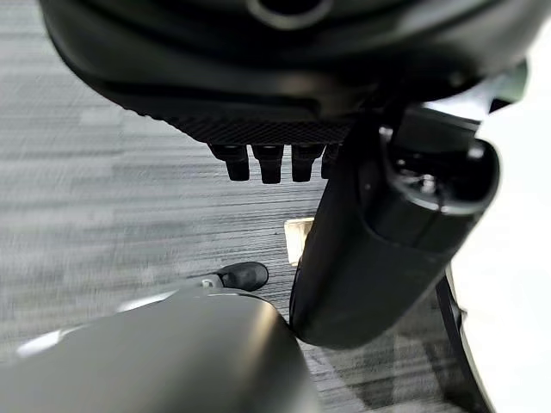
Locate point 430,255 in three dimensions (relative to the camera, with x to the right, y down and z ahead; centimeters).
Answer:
(2.8, 0.8, 5.3)

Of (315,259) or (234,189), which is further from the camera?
(234,189)

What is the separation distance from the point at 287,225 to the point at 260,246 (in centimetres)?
8.2

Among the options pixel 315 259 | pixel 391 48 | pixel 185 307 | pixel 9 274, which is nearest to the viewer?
pixel 391 48

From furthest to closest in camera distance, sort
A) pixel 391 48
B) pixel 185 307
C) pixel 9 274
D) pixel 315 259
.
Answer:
pixel 9 274, pixel 185 307, pixel 315 259, pixel 391 48

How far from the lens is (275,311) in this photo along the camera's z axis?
109 millimetres

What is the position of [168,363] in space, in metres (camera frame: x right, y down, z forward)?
(-0.037, 0.044, 0.078)

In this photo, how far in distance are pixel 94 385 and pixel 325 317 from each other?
0.234 feet

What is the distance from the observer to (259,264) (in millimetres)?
613

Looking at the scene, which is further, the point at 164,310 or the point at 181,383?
the point at 164,310

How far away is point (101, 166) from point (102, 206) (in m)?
0.094

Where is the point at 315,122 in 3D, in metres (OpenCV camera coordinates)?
(0.006, -0.023, 0.065)

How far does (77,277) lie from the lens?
0.543 meters

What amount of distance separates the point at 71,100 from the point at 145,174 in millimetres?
245

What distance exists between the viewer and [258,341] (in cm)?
9.0

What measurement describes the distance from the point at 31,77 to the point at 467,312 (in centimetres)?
95.4

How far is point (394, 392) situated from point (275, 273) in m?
0.412

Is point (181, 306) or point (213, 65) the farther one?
point (181, 306)

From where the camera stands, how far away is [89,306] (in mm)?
539

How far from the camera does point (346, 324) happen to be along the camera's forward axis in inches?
2.85

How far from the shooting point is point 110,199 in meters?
0.579

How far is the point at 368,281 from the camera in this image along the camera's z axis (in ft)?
0.199

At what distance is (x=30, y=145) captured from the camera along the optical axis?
1.854 feet
